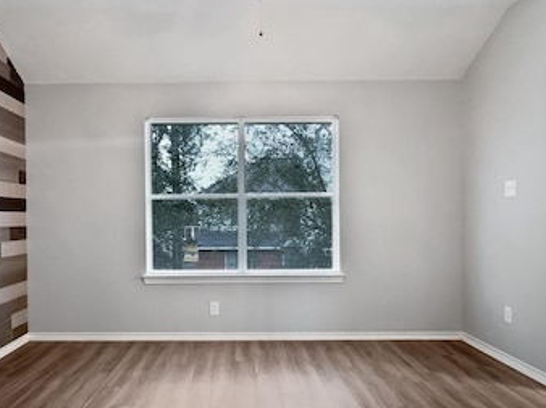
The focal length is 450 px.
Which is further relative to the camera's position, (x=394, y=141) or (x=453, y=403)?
(x=394, y=141)

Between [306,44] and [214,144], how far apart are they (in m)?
1.22

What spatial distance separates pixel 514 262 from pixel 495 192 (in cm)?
62

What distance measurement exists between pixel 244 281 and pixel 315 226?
0.88 m

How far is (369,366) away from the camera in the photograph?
3.50 m

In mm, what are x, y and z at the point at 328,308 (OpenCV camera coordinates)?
(515, 1019, 4314)

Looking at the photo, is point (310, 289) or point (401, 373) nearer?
point (401, 373)

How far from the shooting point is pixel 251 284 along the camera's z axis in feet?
14.1

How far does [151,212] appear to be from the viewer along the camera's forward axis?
14.1 ft

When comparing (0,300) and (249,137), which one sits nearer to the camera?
(0,300)

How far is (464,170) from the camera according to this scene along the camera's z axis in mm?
4439

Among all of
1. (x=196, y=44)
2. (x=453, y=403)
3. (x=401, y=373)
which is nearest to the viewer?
(x=453, y=403)

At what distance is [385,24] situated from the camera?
3.94 m

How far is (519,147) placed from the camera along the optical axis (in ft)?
11.8

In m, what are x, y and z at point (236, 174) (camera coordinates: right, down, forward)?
(-0.37, -0.27, 4.44)

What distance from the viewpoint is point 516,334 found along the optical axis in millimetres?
3556

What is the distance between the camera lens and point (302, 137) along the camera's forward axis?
4490 mm

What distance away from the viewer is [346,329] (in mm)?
4316

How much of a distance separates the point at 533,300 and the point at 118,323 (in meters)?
3.46

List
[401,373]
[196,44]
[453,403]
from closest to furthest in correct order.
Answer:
[453,403] < [401,373] < [196,44]

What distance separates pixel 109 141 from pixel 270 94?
5.26 ft

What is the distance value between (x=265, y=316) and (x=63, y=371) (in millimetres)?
1846

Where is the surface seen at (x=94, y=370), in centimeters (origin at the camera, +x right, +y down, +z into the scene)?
(-138, 129, 329)
